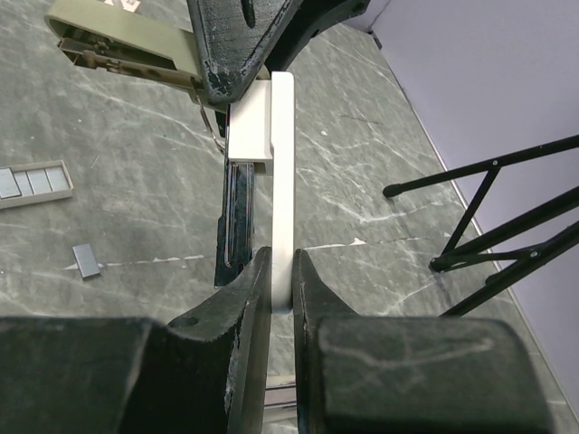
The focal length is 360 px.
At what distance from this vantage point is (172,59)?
0.159m

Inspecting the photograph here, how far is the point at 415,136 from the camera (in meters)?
0.674

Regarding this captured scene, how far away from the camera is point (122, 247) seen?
0.302 m

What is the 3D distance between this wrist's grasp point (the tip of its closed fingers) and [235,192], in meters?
0.034

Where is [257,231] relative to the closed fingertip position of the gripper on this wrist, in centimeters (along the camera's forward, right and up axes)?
(23.2, -3.6, 0.0)

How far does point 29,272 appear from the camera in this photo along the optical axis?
259mm

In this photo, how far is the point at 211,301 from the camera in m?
0.091

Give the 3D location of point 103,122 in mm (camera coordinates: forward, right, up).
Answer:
(350, -191, 92)

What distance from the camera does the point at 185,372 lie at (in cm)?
4.9

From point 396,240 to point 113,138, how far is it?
368mm

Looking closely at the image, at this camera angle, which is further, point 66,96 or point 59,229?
point 66,96

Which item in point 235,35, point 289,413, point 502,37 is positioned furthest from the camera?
point 502,37

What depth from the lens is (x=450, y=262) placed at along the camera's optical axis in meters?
0.471

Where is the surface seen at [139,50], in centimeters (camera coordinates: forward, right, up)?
(16.5, -7.3, 7.7)

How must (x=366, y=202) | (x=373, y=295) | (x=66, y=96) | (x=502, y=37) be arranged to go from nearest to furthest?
1. (x=66, y=96)
2. (x=373, y=295)
3. (x=366, y=202)
4. (x=502, y=37)

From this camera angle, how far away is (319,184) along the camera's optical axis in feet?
1.537

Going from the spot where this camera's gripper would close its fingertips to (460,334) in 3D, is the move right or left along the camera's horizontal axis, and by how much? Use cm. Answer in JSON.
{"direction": "right", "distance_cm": 2.1}

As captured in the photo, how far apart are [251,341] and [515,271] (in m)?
0.355

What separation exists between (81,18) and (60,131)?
0.204 m

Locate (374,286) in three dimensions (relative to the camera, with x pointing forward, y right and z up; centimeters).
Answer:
(43.0, 9.5, -8.6)

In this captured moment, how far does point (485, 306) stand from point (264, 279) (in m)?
0.517

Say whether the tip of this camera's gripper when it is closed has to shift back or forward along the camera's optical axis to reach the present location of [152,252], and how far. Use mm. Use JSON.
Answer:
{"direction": "forward", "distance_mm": 163}

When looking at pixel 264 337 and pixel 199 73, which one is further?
pixel 199 73

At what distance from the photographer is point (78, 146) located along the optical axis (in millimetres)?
325

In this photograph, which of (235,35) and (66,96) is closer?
(235,35)

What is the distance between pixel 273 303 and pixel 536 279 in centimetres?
59.6

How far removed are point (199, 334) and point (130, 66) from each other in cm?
15.3
